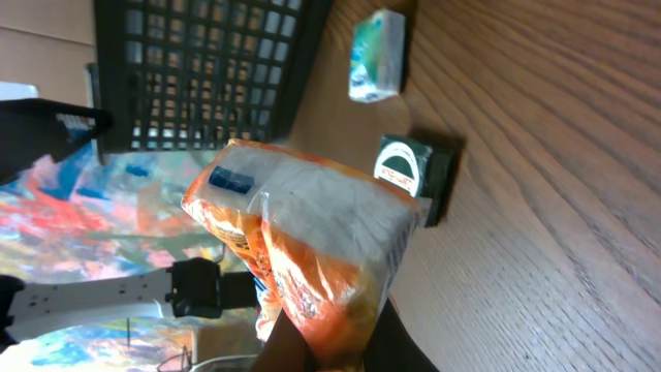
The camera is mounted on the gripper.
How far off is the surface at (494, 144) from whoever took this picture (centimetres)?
Approximately 22.0 centimetres.
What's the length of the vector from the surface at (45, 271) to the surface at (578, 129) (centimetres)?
Somewhere around 148.9 centimetres.
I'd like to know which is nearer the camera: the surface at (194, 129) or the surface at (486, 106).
The surface at (486, 106), by the look of it.
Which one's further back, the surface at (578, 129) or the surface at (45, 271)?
I'd go with the surface at (45, 271).
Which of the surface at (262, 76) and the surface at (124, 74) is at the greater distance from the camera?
It would be the surface at (262, 76).
